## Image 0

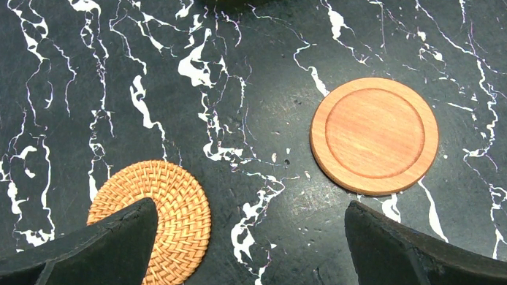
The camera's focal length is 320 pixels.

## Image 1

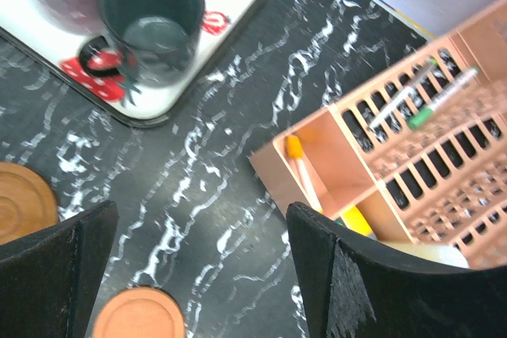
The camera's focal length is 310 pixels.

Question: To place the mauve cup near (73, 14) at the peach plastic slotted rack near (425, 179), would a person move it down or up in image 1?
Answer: Down.

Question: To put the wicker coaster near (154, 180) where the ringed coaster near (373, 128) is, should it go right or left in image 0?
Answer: Right.

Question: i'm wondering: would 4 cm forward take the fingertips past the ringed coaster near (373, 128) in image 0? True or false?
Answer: False.

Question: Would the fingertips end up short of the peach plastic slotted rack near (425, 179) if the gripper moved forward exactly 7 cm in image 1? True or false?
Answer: True.

